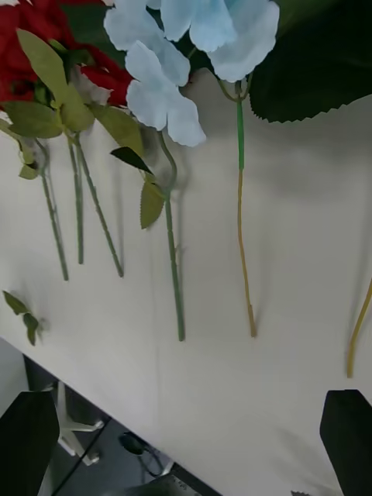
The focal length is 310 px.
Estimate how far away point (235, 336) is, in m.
0.304
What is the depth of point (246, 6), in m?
0.131
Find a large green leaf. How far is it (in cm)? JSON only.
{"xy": [42, 57], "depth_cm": 28.6}
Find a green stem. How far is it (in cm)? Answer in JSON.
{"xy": [43, 171], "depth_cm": 45.0}
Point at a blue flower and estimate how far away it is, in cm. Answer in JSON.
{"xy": [153, 97], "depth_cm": 18.9}
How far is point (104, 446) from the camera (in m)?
2.092
